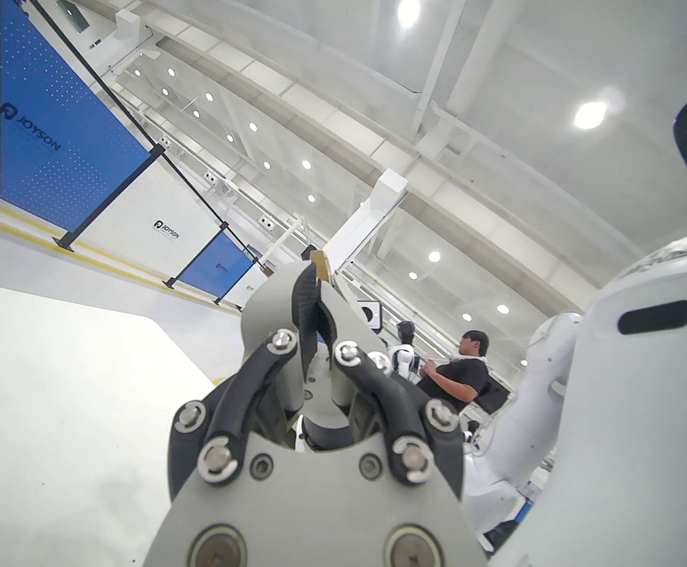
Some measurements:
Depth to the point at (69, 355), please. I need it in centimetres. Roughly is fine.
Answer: 37 cm
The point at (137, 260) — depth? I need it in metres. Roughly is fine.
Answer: 2.75 m
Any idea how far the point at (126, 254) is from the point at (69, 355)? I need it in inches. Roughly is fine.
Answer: 110 in
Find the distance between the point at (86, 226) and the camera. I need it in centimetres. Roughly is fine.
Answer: 206 cm
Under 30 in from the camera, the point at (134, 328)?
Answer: yep
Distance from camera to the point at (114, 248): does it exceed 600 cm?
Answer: nope
